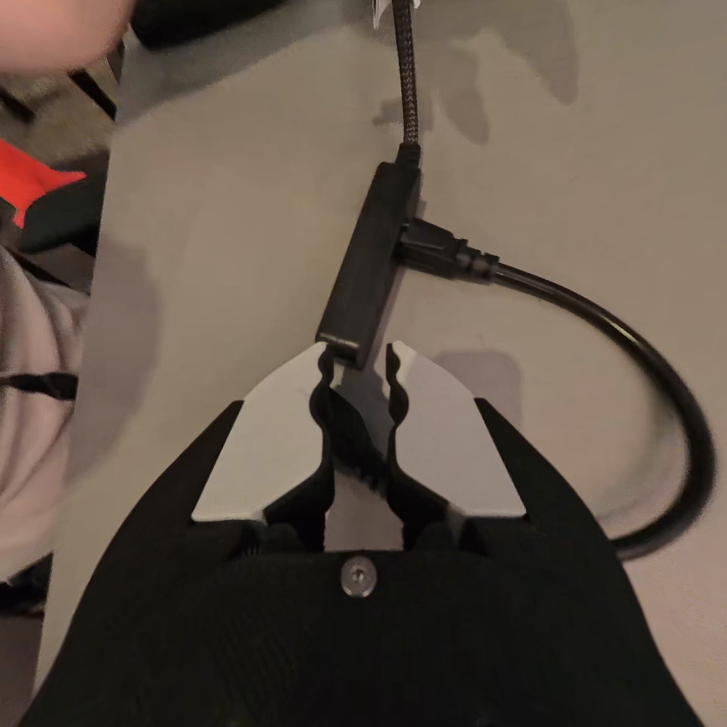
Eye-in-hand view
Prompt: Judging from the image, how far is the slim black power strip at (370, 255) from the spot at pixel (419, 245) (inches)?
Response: Roughly 1 inch.

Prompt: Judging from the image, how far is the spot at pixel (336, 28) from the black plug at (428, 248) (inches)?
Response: Roughly 10 inches.

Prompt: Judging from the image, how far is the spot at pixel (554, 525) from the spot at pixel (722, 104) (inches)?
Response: Roughly 11 inches.

